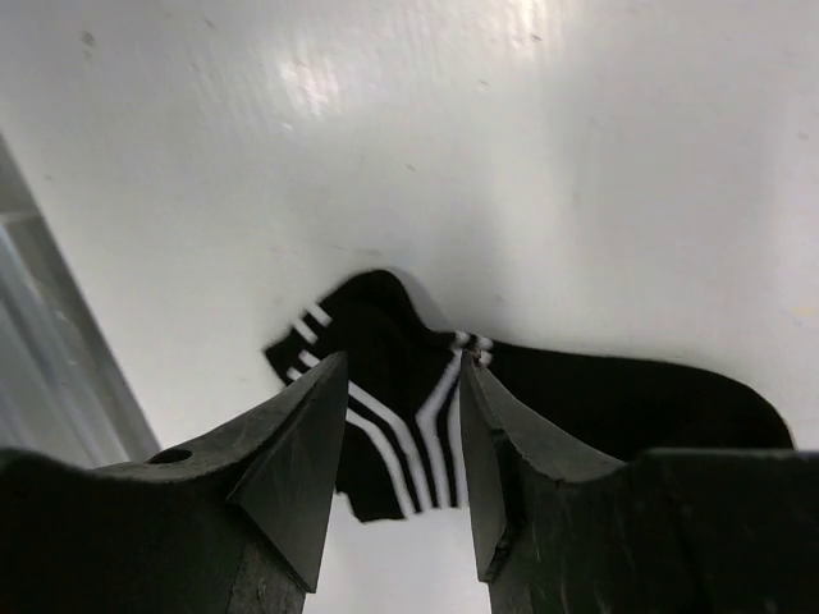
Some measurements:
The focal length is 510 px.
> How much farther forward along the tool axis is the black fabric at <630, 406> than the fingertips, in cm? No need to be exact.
1 cm
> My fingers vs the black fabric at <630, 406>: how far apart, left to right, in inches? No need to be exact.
Right by 3 in
